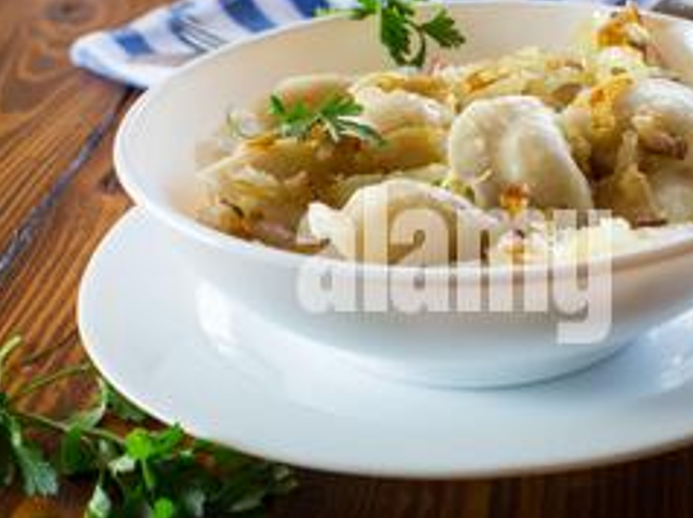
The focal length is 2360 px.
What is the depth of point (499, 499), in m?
0.65
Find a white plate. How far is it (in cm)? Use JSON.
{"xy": [476, 426], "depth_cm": 64.3}
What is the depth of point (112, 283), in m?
0.73
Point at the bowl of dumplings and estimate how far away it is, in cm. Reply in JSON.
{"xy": [476, 187], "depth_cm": 67.5}
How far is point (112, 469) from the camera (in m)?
0.65
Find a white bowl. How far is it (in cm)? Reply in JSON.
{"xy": [464, 330], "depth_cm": 62.7}
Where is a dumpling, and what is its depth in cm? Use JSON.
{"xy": [403, 225], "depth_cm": 64.6}
